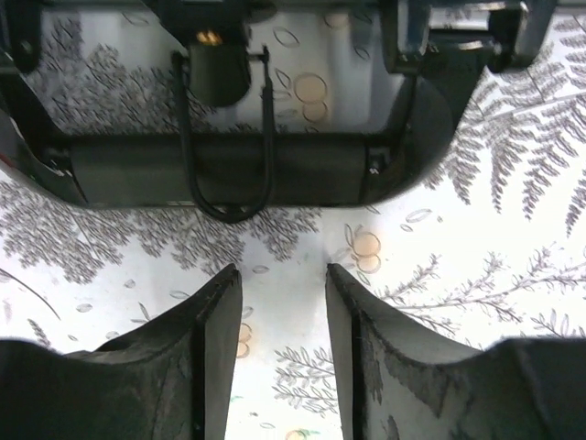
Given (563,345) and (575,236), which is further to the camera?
(575,236)

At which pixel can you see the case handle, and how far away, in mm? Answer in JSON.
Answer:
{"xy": [228, 170], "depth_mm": 116}

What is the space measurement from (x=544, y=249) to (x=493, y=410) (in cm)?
14.1

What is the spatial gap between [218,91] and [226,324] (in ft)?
0.214

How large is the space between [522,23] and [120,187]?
4.47 inches

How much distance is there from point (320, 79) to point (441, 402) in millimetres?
110

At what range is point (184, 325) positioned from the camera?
0.087 m

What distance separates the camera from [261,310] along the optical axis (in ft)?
0.509

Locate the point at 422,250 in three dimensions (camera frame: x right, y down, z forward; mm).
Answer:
(49, 12, 152)

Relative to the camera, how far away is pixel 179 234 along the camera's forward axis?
14.5 cm

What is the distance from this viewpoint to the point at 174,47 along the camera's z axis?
128 millimetres

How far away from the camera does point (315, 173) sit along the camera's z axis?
118 millimetres

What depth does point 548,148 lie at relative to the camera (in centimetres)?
14.3

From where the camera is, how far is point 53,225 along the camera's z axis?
0.467ft

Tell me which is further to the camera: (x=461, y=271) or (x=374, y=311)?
(x=461, y=271)

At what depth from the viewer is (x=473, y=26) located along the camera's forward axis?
9.9cm

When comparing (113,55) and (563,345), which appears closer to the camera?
(563,345)

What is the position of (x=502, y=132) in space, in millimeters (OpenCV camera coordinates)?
(74, -31, 141)
